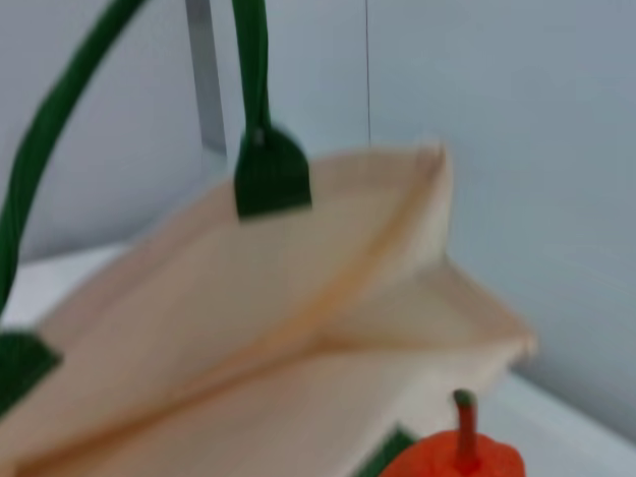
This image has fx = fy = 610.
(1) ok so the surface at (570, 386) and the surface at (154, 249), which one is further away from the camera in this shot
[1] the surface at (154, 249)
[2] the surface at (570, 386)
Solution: 2
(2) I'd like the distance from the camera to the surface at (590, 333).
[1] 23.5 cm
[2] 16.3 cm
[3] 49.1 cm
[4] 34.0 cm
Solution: 3
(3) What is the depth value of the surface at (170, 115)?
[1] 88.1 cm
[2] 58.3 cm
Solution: 1
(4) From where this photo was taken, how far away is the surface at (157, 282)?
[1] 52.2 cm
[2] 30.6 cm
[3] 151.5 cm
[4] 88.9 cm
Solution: 2
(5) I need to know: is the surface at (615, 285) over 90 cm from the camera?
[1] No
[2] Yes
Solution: 1
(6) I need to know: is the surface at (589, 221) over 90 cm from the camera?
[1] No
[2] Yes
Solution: 1
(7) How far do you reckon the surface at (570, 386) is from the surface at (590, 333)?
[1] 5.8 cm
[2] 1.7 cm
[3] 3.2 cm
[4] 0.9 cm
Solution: 1
